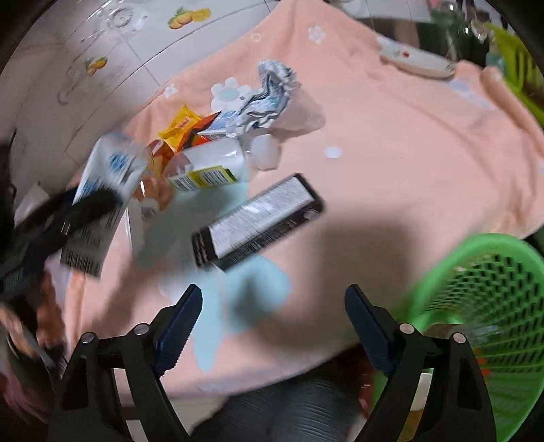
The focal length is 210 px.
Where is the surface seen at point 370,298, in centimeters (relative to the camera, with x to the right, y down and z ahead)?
(7.2, 4.9, 13.3)

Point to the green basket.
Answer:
[489,292]

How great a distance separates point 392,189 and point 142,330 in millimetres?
205

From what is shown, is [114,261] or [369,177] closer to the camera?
[369,177]

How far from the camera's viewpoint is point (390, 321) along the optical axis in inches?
2.86

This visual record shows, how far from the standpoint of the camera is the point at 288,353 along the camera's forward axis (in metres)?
0.136

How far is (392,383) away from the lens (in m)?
0.042

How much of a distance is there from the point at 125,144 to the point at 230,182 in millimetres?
151

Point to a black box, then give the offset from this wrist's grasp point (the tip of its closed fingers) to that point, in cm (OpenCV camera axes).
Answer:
[258, 221], offset (-1.2, -4.5, 5.1)

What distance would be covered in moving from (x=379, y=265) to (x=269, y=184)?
0.144 meters

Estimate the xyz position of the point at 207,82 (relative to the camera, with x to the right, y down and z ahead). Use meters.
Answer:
(-0.144, -0.338, 0.372)

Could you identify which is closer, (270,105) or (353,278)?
(353,278)

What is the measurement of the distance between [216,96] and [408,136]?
0.410 metres

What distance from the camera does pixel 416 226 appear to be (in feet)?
0.461

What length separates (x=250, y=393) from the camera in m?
0.259

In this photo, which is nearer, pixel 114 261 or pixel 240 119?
pixel 240 119

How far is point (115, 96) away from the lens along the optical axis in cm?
31.8

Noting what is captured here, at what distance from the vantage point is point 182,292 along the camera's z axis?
20.0 cm

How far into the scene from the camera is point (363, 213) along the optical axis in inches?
6.58
